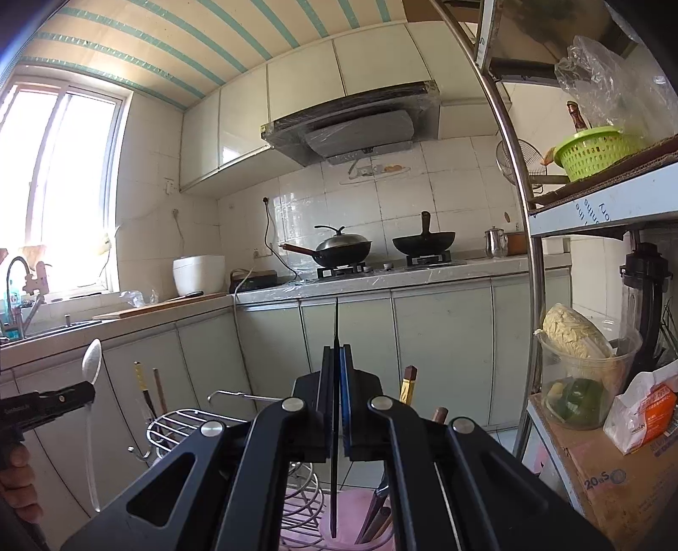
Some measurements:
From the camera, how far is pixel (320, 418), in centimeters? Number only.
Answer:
7.7
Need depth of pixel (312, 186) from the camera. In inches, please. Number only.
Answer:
62.9
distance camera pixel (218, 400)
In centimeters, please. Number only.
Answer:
102.1
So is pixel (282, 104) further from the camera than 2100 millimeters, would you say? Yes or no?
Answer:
No
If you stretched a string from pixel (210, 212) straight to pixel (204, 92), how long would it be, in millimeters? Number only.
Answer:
964
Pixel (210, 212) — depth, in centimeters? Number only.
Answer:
178.2
